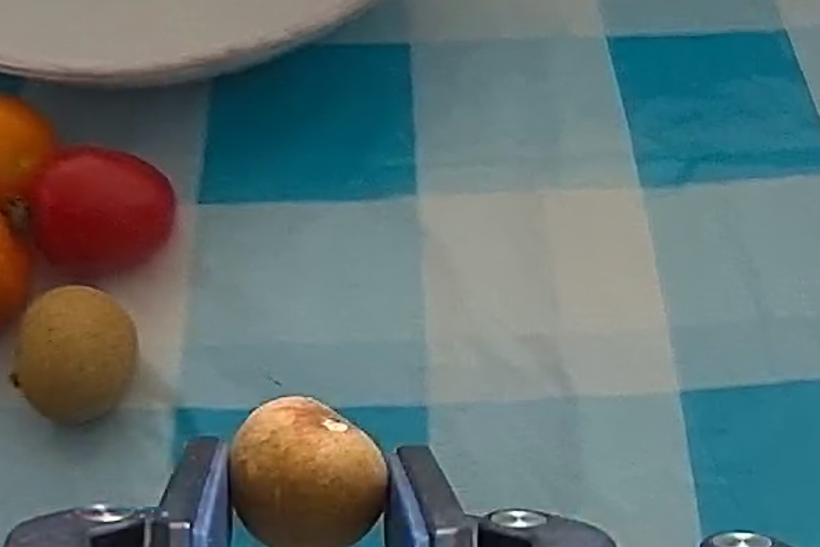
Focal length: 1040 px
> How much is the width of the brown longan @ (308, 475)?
Roughly 2.2 cm
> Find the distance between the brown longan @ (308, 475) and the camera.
Roughly 12.9 cm
